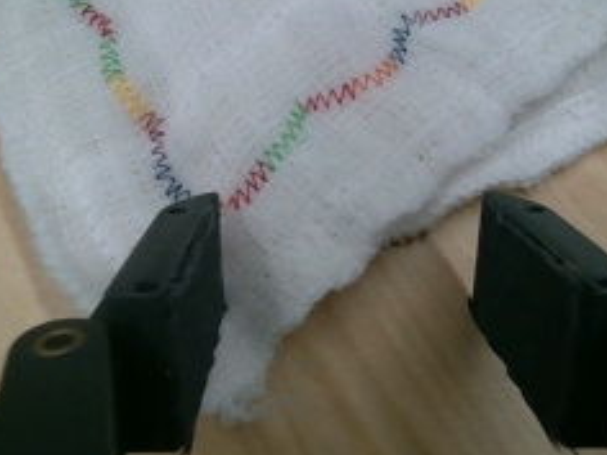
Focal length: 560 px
**Question:** Kindly provide the distance between the point at (410, 106) and the stitching at (325, 101).
**Answer:** 1.8cm

**Question:** What's the camera depth reading for the point at (471, 397)?
a: 19.0cm b: 10.7cm
**Answer:** b

**Question:** Estimate the camera's range to the stitching at (325, 101).
a: 5.6cm b: 25.8cm c: 12.0cm d: 2.6cm
**Answer:** c

**Question:** Please determine how far apart the point at (430, 178) and the point at (474, 52) are.
a: 2.1cm b: 3.4cm
**Answer:** b

**Question:** Camera distance of the point at (176, 91)?
a: 6.9cm b: 22.2cm c: 3.8cm d: 12.4cm
**Answer:** d

**Question:** how far is the point at (273, 350) from the point at (428, 294) in real life
a: 0.4cm b: 0.8cm c: 3.3cm d: 1.6cm
**Answer:** c

